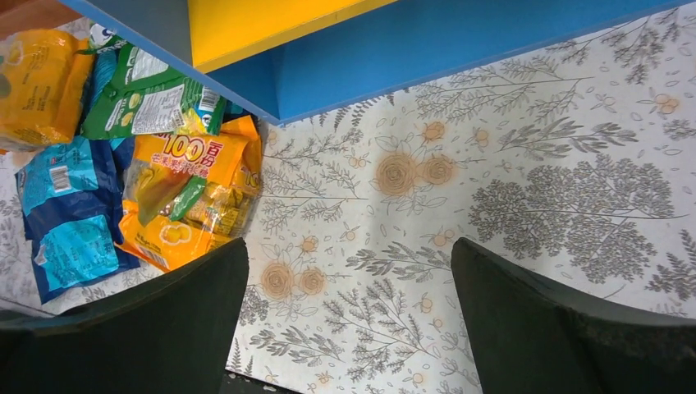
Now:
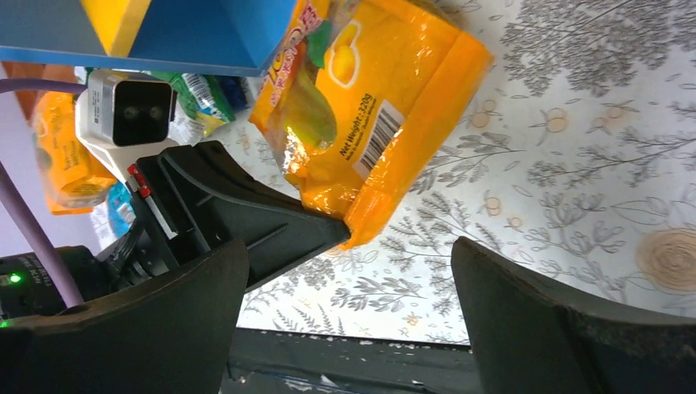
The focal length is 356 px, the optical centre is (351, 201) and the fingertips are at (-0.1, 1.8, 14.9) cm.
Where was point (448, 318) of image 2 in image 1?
[357, 384]
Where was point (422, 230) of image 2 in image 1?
[364, 304]
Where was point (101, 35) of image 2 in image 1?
[193, 51]
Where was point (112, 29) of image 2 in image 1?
[209, 54]
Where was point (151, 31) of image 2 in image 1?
[230, 69]
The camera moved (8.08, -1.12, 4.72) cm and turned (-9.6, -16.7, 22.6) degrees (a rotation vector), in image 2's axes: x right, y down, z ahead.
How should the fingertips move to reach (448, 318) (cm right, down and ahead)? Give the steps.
In image 1: (357, 384)
Lens distortion: small
With the camera's turn undone = (357, 384) rotated by (9.6, 16.7, -22.6) degrees = (519, 289)
Shift in x = 519 - 448 = 71 px
Pixels from centre = 519 - 351 = 168 px
Depth = (focal length × move right - pixels from centre × move ahead) / shift = (356 × 8.08 - 168 × 4.72) / 71 = (2876.48 - 792.96) / 71 = 2083.52 / 71 = 29.3 cm
Right of the camera = (x - centre x) × depth / focal length = (448 - 351) × 29.3 / 356 = 8.0 cm
Down from the camera = (y - centre y) × depth / focal length = (318 - 201) × 29.3 / 356 = 9.6 cm
From the fingertips = (right, down, depth) - fingertips = (8.0, 9.6, 29.3) - (-0.1, 1.8, 14.9) = (8.1, 7.8, 14.4) cm
Between the fingers? no
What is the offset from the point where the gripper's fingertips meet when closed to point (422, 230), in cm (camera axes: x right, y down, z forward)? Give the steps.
In image 1: (364, 304)
Lens distortion: small
With the camera's turn undone = (364, 304) rotated by (9.6, 16.7, -22.6) degrees = (497, 214)
Shift in x = 497 - 422 = 75 px
Pixels from centre = 497 - 351 = 146 px
Depth = (focal length × move right - pixels from centre × move ahead) / shift = (356 × 8.08 - 146 × 4.72) / 75 = (2876.48 - 689.12) / 75 = 2187.36 / 75 = 29.2 cm
Right of the camera = (x - centre x) × depth / focal length = (422 - 351) × 29.2 / 356 = 5.8 cm
Down from the camera = (y - centre y) × depth / focal length = (230 - 201) × 29.2 / 356 = 2.4 cm
From the fingertips = (right, down, depth) - fingertips = (5.8, 2.4, 29.2) - (-0.1, 1.8, 14.9) = (5.9, 0.6, 14.3) cm
Between the fingers? no
